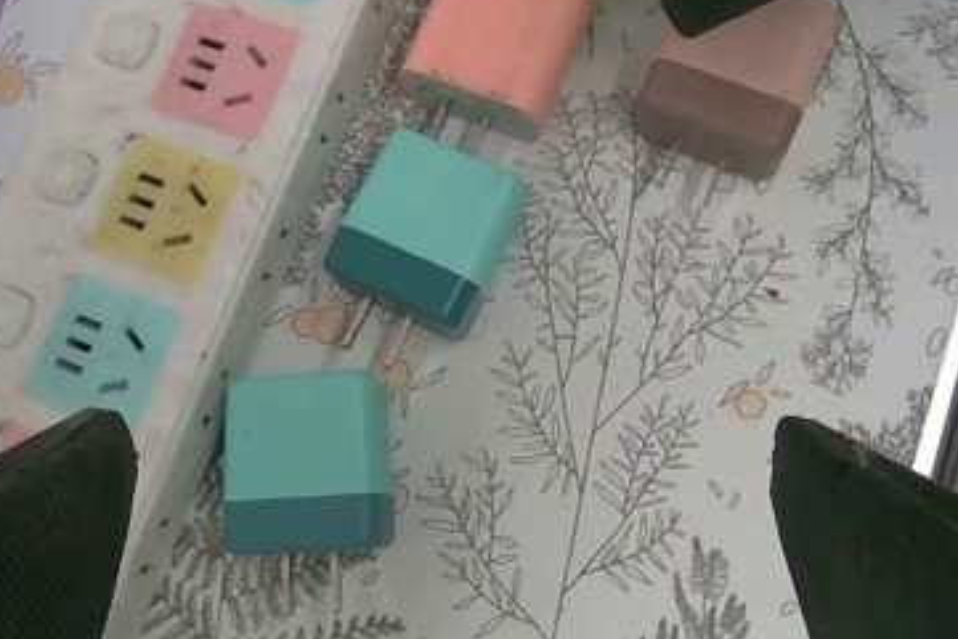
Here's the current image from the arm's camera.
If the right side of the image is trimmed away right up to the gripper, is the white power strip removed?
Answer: No
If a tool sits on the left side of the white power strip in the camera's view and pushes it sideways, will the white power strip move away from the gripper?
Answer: No
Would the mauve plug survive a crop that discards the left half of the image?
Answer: Yes
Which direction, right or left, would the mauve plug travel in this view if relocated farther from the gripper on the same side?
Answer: Right
